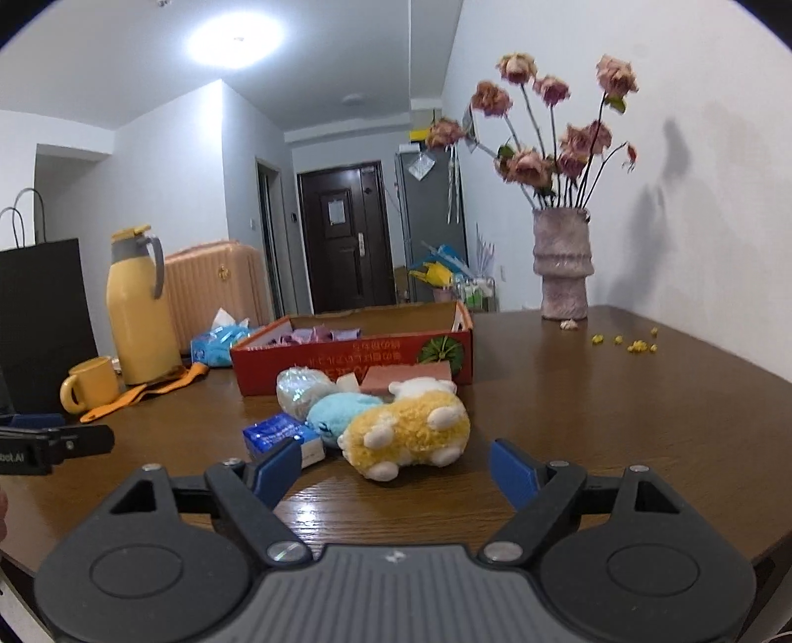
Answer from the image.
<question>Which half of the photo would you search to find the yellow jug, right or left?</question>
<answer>Left</answer>
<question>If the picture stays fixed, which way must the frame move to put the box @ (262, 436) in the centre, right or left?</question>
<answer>Left</answer>
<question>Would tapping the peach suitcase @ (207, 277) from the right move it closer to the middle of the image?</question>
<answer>No</answer>
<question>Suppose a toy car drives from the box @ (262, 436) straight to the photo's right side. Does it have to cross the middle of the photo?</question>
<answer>Yes</answer>
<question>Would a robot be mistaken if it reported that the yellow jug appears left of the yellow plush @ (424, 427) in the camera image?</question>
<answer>No</answer>
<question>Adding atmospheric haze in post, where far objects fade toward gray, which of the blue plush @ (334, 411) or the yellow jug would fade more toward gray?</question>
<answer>The yellow jug</answer>
